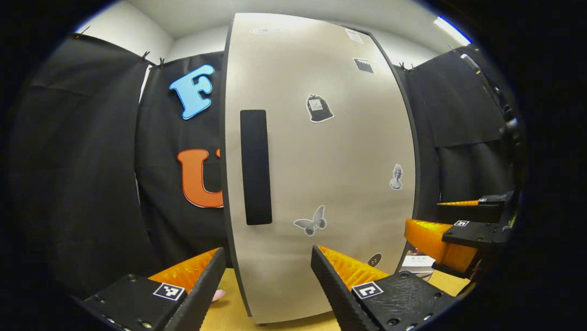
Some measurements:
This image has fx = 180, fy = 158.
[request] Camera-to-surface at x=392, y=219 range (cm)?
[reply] around 27.4 centimeters
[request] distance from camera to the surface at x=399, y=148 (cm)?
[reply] around 27.8 centimeters
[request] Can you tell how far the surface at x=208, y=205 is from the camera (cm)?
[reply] around 64.2 centimeters
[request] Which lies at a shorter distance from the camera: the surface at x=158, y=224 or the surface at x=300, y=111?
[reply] the surface at x=300, y=111
